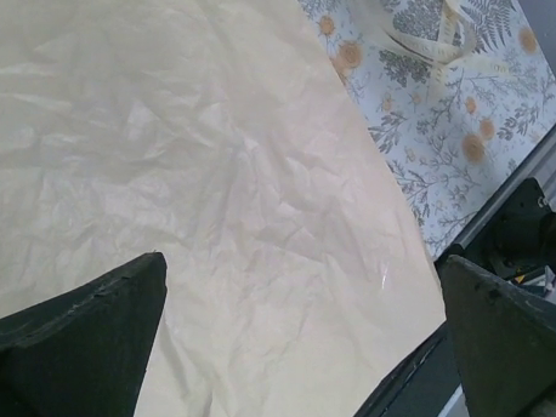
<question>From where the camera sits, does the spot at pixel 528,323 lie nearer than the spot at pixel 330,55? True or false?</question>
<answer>True</answer>
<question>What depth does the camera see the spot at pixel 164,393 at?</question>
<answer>Approximately 14.7 inches</answer>
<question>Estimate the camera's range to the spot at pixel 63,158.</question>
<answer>Approximately 14.1 inches</answer>
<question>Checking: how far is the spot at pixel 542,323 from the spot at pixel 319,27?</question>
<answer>Approximately 17.6 inches</answer>
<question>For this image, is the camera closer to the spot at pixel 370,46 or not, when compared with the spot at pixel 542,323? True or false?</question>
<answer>False</answer>
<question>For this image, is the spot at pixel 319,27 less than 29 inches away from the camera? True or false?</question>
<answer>True</answer>
